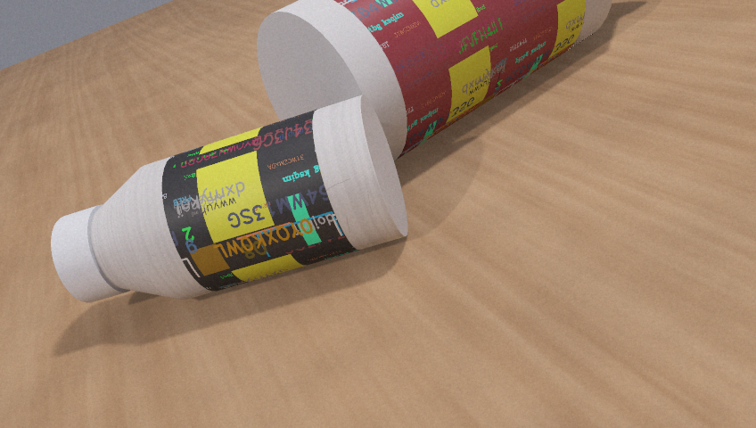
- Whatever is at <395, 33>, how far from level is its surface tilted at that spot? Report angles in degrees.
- 64 degrees.
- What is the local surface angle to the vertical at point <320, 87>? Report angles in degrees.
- 0 degrees.
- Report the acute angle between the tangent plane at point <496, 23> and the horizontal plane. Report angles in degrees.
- 86 degrees.
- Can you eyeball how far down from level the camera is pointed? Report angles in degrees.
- 24 degrees.
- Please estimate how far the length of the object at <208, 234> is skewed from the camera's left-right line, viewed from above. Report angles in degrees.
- 2 degrees.
